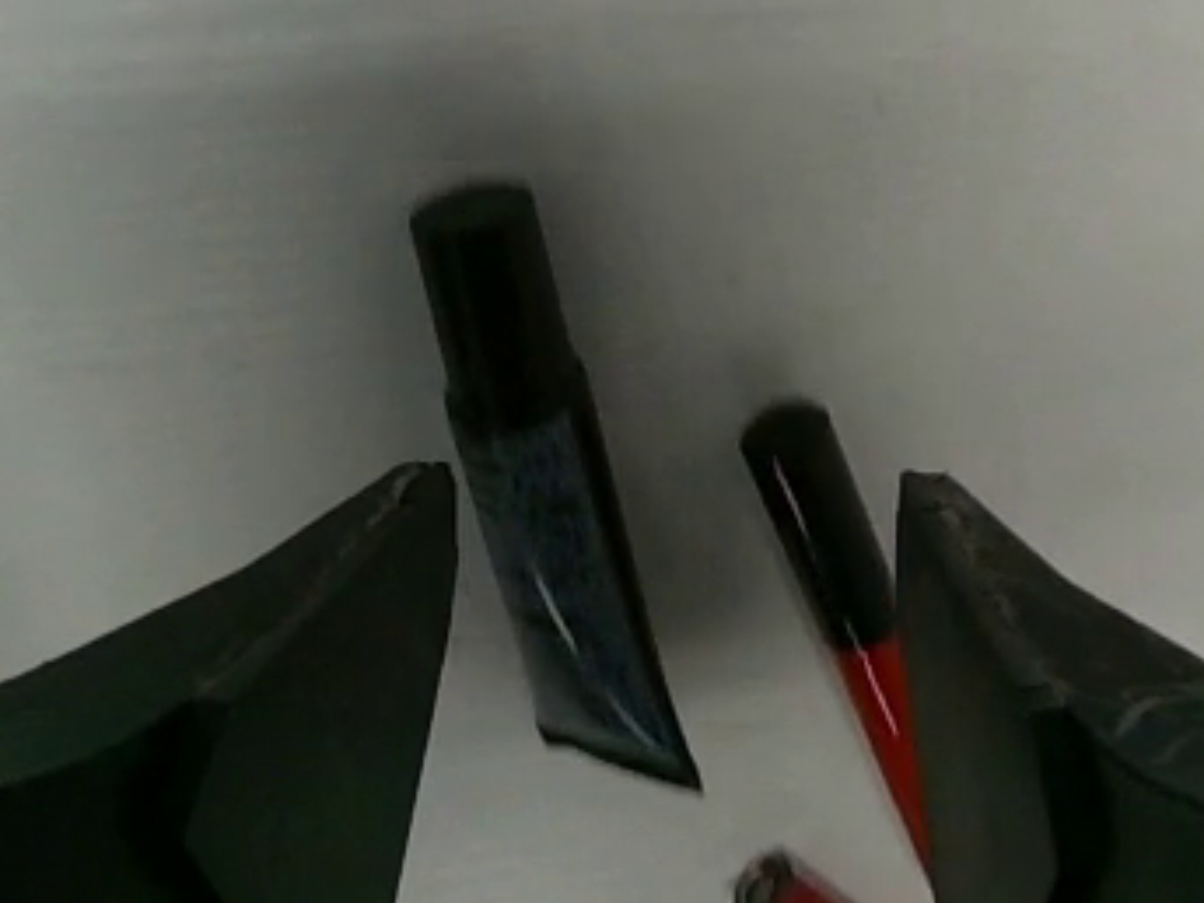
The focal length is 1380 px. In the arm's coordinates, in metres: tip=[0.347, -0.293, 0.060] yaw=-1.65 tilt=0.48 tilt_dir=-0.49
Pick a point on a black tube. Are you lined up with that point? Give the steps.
Black tube: pixel (523, 414)
Spot straight below the gripper: (618, 330)
Gap right in the image ≈ -0.014 m
Gap up in the image ≈ -0.003 m
Image right, in the arm's axes = (cos(yaw), sin(yaw)) = (cos(-1.65), sin(-1.65)) = (-0.079, -0.997)
Image up, in the arm's axes = (-sin(yaw), cos(yaw)) = (0.997, -0.079)
Move = gap right × image right + gap up × image up = -0.014 × (-0.079, -0.997) + (-0.003) × (0.997, -0.079) = (-0.002, 0.014) m
Goal = tip + move = (0.347, -0.293) + (-0.002, 0.014) = (0.345, -0.279) m
Distance to move = √((-0.002)² + 0.014²) = 0.014 m
Lined up (within 0.02 m)? 0.014 < 0.02, so yes
